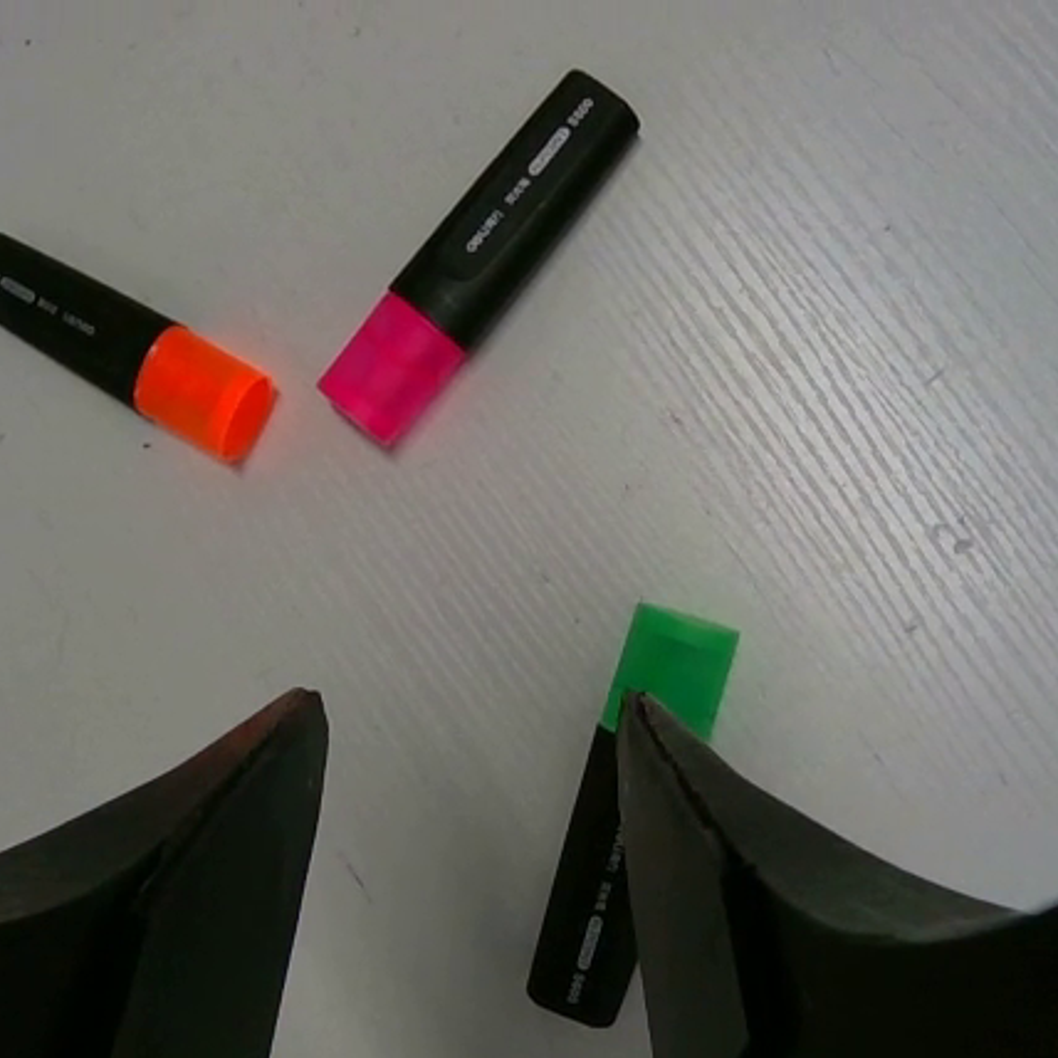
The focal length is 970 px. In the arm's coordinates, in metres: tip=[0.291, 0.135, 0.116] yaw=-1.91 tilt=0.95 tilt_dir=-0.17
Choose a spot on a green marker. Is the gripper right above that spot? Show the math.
Green marker: pixel (676, 656)
Spot straight below the gripper: (578, 688)
Offset right in the image ≈ 0.025 m
Offset up in the image ≈ 0.009 m
Image right, in the arm's axes = (cos(yaw), sin(yaw)) = (cos(-1.91), sin(-1.91)) = (-0.333, -0.943)
Image up, in the arm's axes = (-sin(yaw), cos(yaw)) = (0.943, -0.333)
Move = offset right × image right + offset up × image up = 0.025 × (-0.333, -0.943) + 0.009 × (0.943, -0.333) = (0.000, -0.027) m
New position = tip + move = (0.291, 0.135) + (0.000, -0.027) = (0.291, 0.108) m
Length of the move = √(0.000² + (-0.027)²) = 0.027 m
Lined up (within 0.02 m)? 0.027 ≥ 0.02, so no
